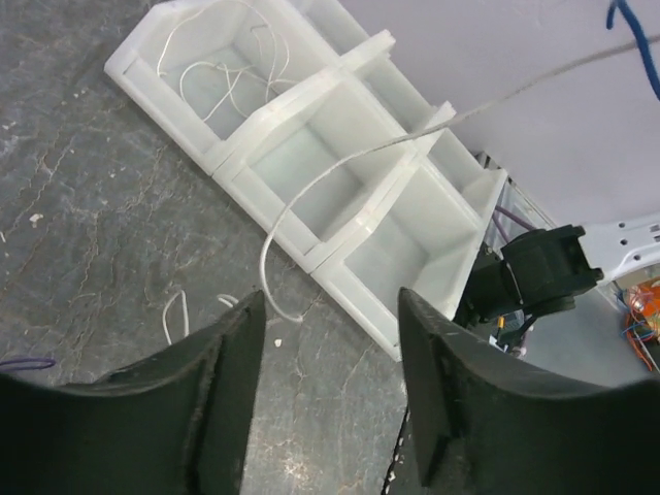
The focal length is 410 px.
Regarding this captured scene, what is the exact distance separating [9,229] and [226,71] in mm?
261

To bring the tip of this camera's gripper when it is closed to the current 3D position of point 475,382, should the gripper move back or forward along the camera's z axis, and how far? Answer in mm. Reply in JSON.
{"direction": "back", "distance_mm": 80}

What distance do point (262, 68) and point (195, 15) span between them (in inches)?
4.64

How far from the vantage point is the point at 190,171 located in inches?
14.43

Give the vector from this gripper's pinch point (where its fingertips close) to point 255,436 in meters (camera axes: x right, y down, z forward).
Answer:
(-0.060, 0.125, 0.159)

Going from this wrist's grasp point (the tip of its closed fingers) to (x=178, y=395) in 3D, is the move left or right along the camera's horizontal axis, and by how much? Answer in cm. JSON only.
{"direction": "left", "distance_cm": 2.3}

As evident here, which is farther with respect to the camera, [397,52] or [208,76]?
[397,52]

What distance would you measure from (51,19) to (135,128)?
0.117m

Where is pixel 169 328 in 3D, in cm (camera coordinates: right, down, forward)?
(-12.6, 6.0, 30.4)

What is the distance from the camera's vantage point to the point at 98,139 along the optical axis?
0.329 meters

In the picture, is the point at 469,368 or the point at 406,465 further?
the point at 406,465

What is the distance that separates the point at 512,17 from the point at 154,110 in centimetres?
50.1

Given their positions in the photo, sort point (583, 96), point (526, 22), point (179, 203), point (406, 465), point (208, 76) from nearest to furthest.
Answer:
point (179, 203) → point (406, 465) → point (208, 76) → point (526, 22) → point (583, 96)

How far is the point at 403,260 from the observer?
0.480m

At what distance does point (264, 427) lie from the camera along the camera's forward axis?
316 mm

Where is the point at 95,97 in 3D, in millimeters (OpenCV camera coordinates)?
(-206, -129, 342)

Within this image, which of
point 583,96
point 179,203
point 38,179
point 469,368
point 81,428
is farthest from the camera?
point 583,96

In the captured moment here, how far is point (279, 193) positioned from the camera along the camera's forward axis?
413mm

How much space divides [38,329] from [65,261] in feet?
0.162

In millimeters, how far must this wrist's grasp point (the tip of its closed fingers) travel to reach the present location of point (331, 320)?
246

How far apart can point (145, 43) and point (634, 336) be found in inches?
34.41

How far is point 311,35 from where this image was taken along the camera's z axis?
0.415 m

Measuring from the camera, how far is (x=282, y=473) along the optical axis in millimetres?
309

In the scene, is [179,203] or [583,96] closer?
[179,203]

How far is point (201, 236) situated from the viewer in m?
0.348

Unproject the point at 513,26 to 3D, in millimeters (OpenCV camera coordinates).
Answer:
(249, -313, 564)

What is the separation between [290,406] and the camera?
334 millimetres
